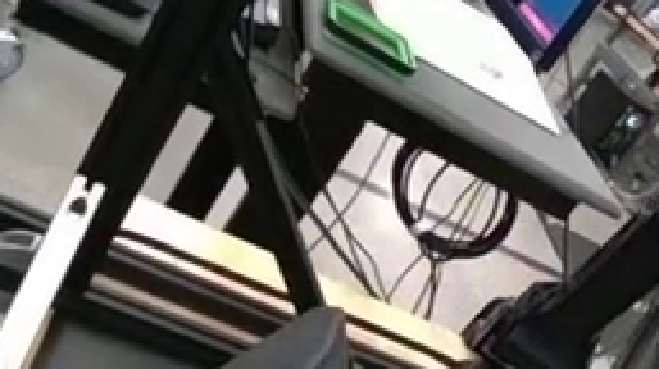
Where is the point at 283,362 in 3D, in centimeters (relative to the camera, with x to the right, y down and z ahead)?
(-0.4, 1.8, 8.6)

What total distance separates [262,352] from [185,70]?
44.7cm

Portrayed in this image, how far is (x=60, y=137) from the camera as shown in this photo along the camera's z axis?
2.328 m

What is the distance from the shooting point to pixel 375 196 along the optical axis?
2.051 meters

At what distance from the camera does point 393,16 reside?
3.491 ft

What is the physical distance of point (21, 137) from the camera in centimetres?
223.5

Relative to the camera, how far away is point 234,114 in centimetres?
54.7

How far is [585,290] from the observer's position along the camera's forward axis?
0.587 meters

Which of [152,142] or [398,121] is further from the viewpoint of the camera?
[398,121]

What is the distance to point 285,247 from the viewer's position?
594mm

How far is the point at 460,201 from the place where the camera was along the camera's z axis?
1.761m

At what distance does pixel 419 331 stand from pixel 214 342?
0.726 ft

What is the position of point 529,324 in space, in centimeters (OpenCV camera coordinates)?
(15.7, 11.0, 63.2)

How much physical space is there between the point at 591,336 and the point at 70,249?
1.215ft

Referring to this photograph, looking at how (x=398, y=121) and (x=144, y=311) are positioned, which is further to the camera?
(x=398, y=121)

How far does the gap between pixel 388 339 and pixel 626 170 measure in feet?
14.434

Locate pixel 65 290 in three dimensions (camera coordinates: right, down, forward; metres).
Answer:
(-0.176, 0.073, 0.590)

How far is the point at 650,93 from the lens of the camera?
4775 mm

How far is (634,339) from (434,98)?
0.596m

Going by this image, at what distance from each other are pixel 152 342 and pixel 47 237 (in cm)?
12.5
